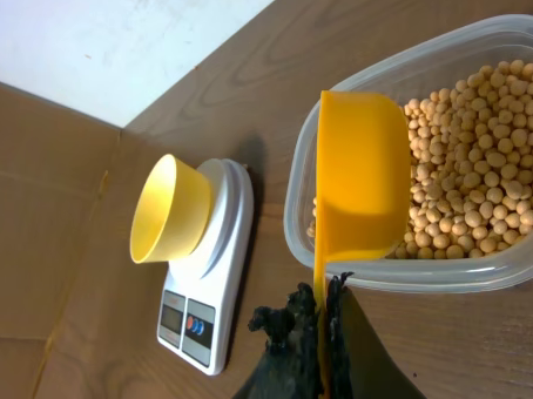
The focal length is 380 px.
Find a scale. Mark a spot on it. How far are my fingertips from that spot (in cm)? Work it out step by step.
Where the fingertips would meet: pixel (310, 325), depth ≈ 9.5 cm
Scale: pixel (201, 285), depth ≈ 39.7 cm
Ahead = object depth − fingertip depth = 39.7 − 9.5 = 30.2 cm
Right of the fingertips ≈ -11.4 cm
Down from the fingertips ≈ 7.0 cm
Straight-line distance = √(ahead² + right² + down²) = √(30.2² + (-11.4)² + 7.0²) = 33.0 cm
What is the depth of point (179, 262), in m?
0.42
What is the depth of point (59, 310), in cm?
97.8
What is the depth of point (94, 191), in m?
1.06
